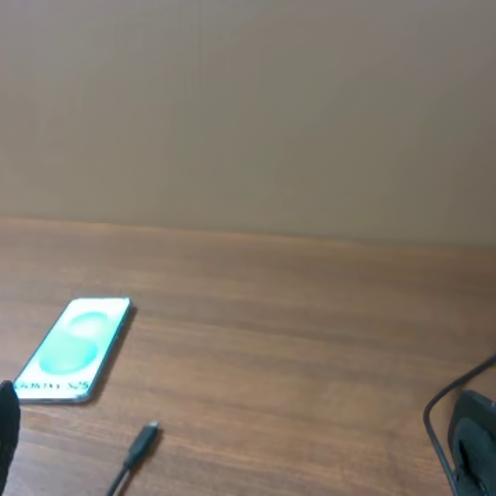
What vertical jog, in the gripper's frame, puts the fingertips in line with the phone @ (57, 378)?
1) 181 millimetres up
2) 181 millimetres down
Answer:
2
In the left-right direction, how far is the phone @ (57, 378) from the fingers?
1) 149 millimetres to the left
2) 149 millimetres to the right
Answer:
1
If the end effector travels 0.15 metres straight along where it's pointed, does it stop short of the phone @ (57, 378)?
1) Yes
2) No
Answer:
1
